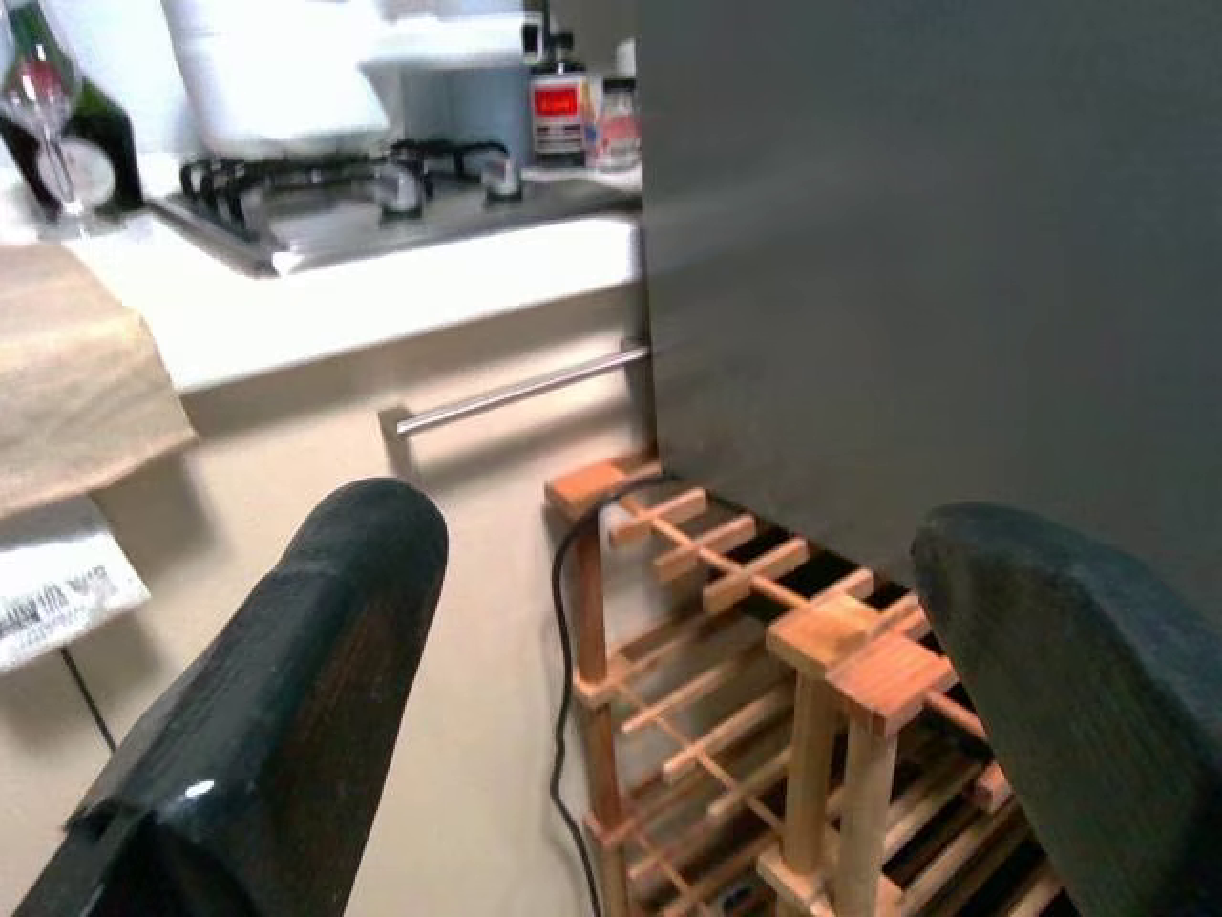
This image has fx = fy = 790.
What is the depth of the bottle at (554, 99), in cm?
83.1
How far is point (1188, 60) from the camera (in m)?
0.244
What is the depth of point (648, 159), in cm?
46.2
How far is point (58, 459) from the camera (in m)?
0.344
